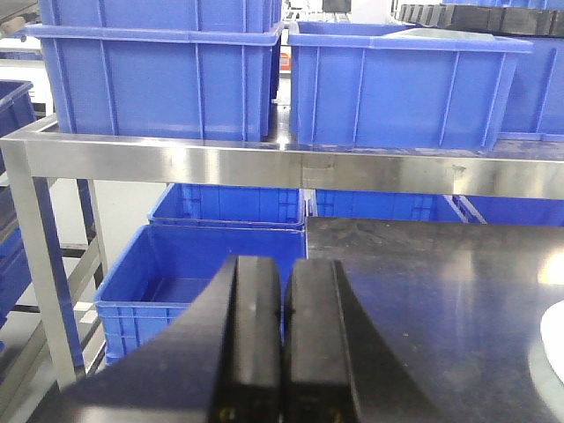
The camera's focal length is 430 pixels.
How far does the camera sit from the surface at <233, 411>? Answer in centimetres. 7.8 cm
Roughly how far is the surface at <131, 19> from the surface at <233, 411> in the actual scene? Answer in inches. 24.7 in
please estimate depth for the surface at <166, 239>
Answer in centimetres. 113.3 cm
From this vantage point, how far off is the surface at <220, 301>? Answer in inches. 3.7 in
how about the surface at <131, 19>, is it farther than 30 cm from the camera yes
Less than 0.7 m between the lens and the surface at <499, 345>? yes
